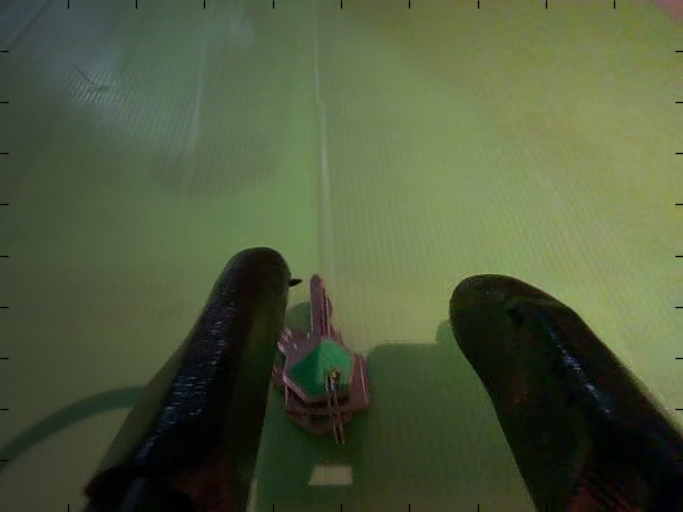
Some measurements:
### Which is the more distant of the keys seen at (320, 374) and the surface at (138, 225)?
Looks like the surface at (138, 225).

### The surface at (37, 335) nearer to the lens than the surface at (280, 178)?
yes

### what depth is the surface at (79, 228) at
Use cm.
Maybe 17.5 centimetres.

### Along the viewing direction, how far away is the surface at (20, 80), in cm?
Approximately 24.0 centimetres.

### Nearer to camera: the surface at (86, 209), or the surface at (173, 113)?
The nearer one is the surface at (86, 209).

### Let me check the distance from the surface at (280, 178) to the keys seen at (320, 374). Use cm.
roughly 10.7 centimetres

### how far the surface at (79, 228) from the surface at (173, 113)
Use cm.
It comes to 8.5 centimetres.

